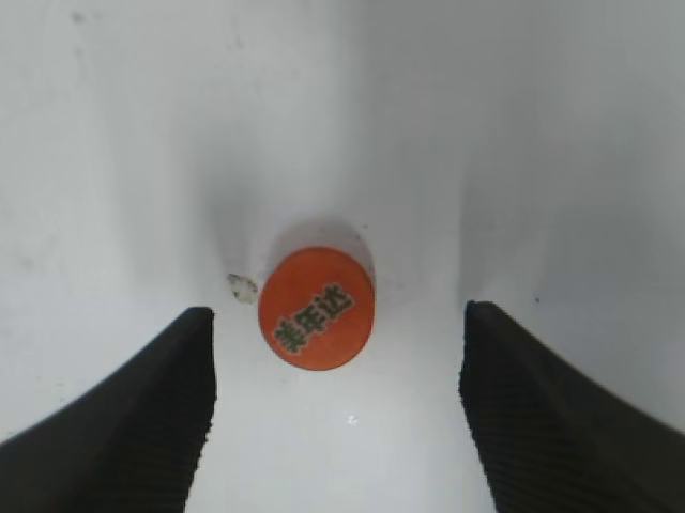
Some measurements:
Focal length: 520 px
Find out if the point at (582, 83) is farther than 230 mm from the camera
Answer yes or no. no
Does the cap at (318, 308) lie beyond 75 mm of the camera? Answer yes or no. yes
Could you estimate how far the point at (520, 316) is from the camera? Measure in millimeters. 135
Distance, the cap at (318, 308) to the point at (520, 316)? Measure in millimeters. 52
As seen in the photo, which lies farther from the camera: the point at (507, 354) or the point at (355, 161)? point at (355, 161)
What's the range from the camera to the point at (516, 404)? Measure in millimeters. 89
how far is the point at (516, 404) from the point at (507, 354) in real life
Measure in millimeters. 9
